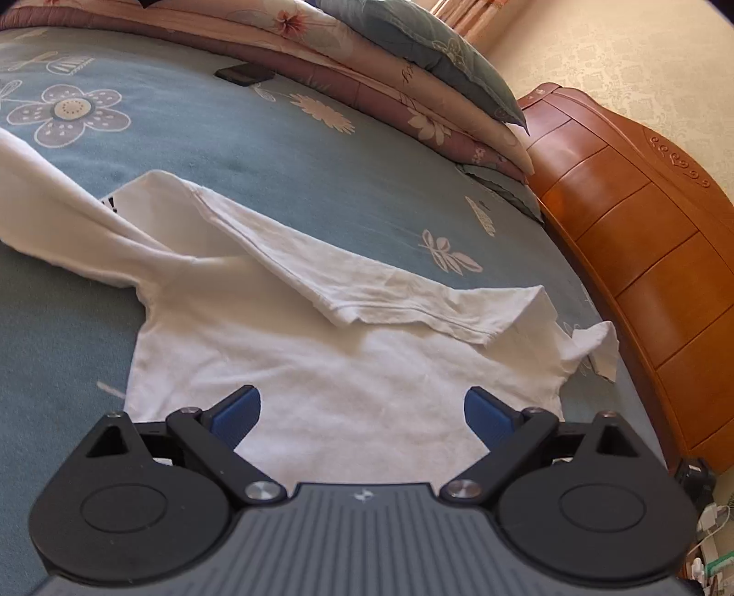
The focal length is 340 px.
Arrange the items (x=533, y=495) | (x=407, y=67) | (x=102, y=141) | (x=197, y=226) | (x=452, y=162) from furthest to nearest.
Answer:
(x=452, y=162) > (x=407, y=67) > (x=102, y=141) > (x=197, y=226) > (x=533, y=495)

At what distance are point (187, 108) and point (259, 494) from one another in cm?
46.7

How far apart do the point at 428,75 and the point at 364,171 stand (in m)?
0.507

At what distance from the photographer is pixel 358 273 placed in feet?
1.033

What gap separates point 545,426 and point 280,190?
335 millimetres

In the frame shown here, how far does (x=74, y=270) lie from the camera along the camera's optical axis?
0.504 ft

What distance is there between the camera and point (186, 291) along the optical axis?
196 millimetres

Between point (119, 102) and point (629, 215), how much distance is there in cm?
131.2

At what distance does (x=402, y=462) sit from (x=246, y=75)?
702 mm

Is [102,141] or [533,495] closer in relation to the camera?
[533,495]

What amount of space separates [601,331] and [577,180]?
823 millimetres

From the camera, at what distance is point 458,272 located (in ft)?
1.479

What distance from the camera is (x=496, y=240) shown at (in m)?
0.644

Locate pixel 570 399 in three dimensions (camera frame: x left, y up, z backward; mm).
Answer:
(-304, -133, -421)

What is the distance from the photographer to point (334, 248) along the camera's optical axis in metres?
0.313

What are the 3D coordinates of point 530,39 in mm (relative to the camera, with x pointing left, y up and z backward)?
(-1095, 1759, -1496)

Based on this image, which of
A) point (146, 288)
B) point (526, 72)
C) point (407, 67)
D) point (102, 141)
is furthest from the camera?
point (526, 72)

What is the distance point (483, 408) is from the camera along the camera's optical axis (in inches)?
4.94

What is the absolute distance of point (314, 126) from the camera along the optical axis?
1.688ft

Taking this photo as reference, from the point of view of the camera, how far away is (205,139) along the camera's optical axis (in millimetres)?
326

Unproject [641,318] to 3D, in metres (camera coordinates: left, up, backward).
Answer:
(-0.810, -0.027, -0.749)

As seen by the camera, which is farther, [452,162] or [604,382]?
[452,162]
